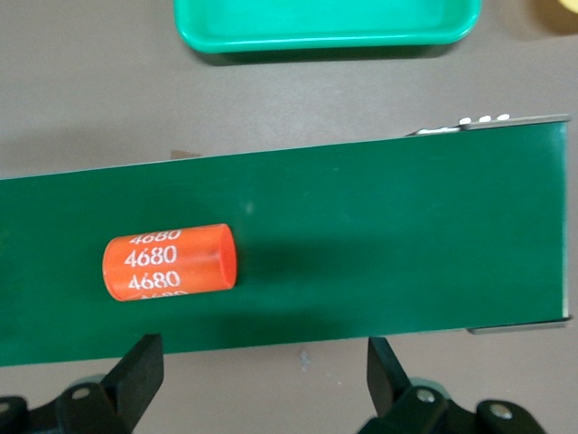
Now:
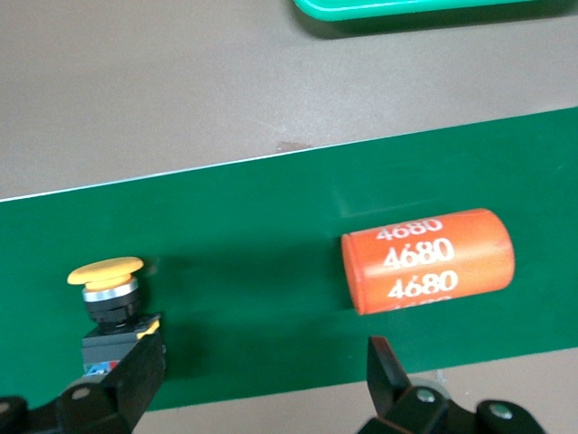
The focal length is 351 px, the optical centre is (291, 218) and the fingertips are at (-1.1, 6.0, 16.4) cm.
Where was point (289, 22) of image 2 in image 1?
[185, 50]
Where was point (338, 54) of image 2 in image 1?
[225, 79]
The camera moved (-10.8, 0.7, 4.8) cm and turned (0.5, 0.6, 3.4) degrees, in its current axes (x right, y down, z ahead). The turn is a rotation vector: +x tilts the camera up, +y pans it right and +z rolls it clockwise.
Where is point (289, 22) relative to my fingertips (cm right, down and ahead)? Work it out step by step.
Match in image 1: (185, 50)
Lens distortion: small
With the camera's turn undone = (185, 50) rotated by (-0.5, -0.6, -3.4) degrees = (172, 60)
Shift in x = 172 - 289 = -117 px
Pixels from centre = 172 - 291 = -119 px
Depth = (focal length * move right - pixels from centre * move ahead) / shift = (351 * (-10.8) - (-119) * 4.8) / (-117) = (-3790.8 - (-571.2)) / (-117) = -3219.6 / (-117) = 27.5 cm
Right of the camera ≈ -0.2 cm
Down from the camera ≈ -15.5 cm
Offset = (right, down, depth) - fingertips = (-0.2, -15.5, 27.5) - (-1.1, 6.0, 16.4) = (0.9, -21.5, 11.1) cm
Between the fingers? no
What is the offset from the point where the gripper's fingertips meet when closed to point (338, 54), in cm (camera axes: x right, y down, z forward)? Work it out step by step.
Match in image 1: (225, 79)
Lens distortion: small
With the camera's turn undone = (225, 79) rotated by (-0.5, -0.6, -3.4) degrees = (213, 86)
Shift in x = 213 - 338 = -125 px
Pixels from centre = 213 - 291 = -78 px
Depth = (focal length * move right - pixels from centre * move ahead) / shift = (351 * (-10.8) - (-78) * 4.8) / (-125) = (-3790.8 - (-374.4)) / (-125) = -3416.4 / (-125) = 27.3 cm
Right of the camera = (x - centre x) * depth / focal length = (338 - 291) * 27.3 / 351 = 3.7 cm
Down from the camera = (y - centre y) * depth / focal length = (54 - 218) * 27.3 / 351 = -12.8 cm
Offset = (right, down, depth) - fingertips = (3.7, -12.8, 27.3) - (-1.1, 6.0, 16.4) = (4.8, -18.8, 10.9) cm
Between the fingers? no
